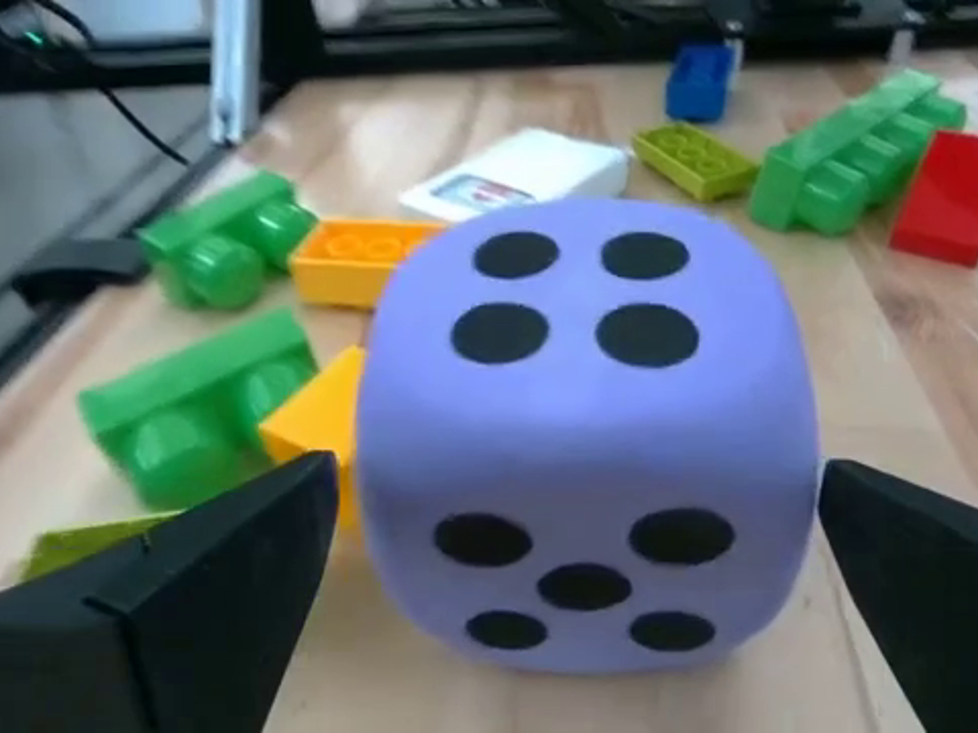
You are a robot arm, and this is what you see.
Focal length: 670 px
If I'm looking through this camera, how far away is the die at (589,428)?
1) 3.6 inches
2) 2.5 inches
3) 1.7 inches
1
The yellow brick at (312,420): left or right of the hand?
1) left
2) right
1
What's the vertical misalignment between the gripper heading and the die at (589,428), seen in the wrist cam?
Up: 0.6 inches
